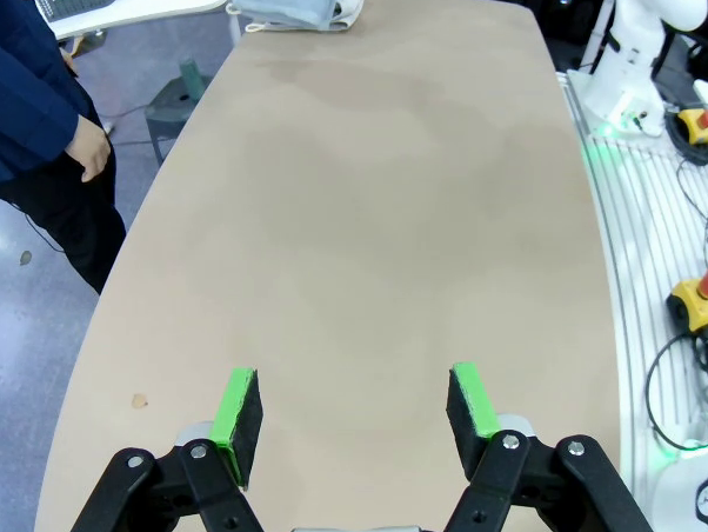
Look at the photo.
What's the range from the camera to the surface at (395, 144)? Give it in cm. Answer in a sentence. Seen from the camera, the surface at (395, 144) lies at a depth of 56.1 centimetres.
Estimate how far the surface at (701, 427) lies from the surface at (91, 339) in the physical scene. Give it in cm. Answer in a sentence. Measured in 3D, the distance from the surface at (91, 339) to the surface at (701, 427) is 84.8 centimetres.
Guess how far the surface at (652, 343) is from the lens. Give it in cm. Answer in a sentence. Along the camera's viewing axis, the surface at (652, 343) is 54.5 centimetres out.
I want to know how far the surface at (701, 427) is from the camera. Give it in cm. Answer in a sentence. The surface at (701, 427) lies at roughly 45.7 centimetres from the camera.
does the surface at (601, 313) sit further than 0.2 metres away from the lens Yes
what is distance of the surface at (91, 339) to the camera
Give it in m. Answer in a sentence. The distance from the camera to the surface at (91, 339) is 0.424 metres.
